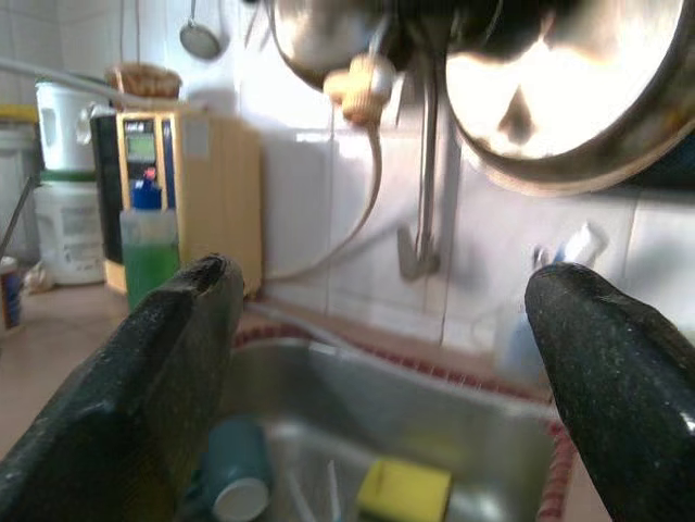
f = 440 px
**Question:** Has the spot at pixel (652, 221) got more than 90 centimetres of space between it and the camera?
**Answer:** no

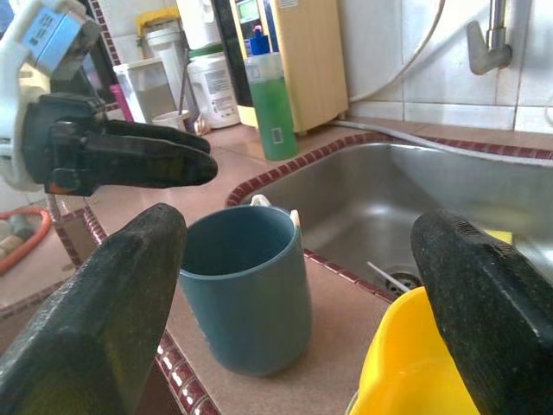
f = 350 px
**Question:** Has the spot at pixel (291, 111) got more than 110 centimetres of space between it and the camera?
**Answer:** no

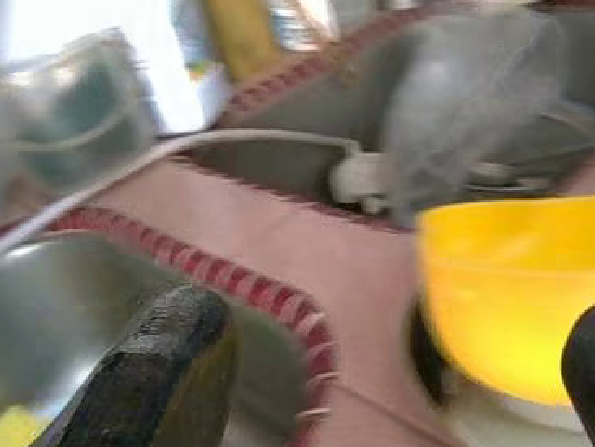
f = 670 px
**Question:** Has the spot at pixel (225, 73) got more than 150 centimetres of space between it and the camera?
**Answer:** no

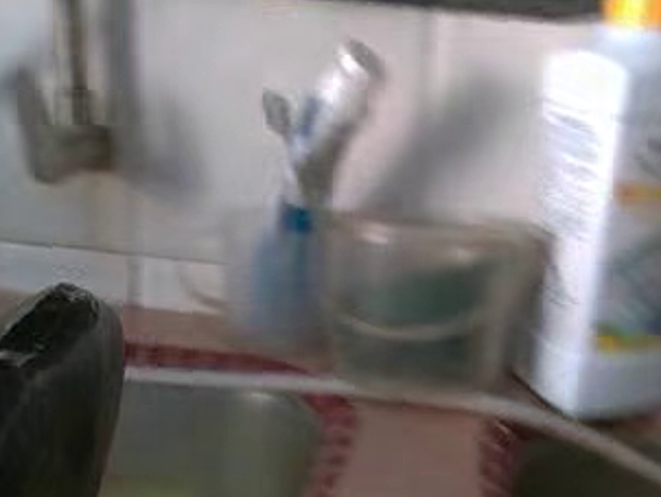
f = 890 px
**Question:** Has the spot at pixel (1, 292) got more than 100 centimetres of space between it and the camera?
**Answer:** no

